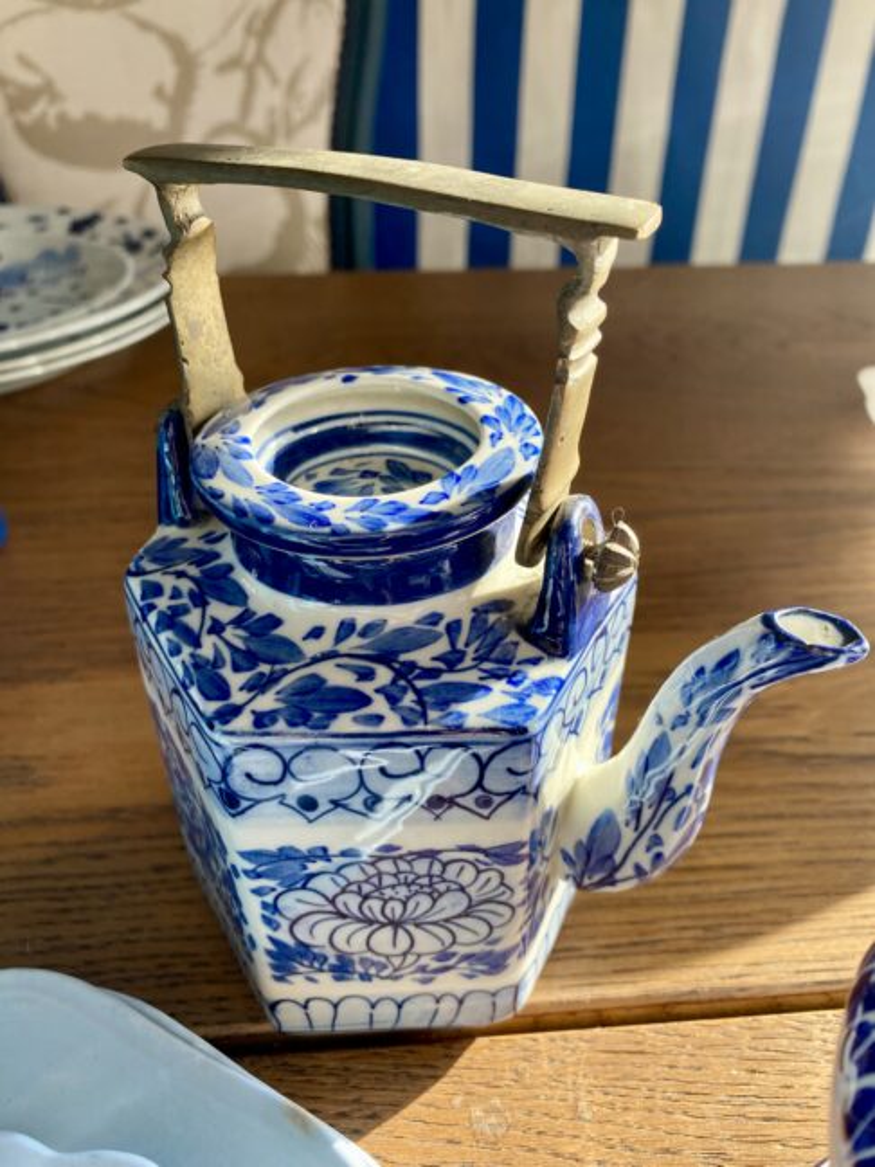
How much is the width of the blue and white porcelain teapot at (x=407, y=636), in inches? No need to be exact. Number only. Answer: 6
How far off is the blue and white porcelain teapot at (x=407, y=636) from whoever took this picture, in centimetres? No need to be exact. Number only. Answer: 41
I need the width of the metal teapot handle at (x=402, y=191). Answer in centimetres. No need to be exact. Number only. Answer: 11
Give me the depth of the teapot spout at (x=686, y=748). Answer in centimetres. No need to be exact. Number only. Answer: 42
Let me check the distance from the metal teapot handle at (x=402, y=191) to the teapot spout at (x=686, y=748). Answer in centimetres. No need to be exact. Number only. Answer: 14
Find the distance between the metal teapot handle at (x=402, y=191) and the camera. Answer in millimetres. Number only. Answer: 390
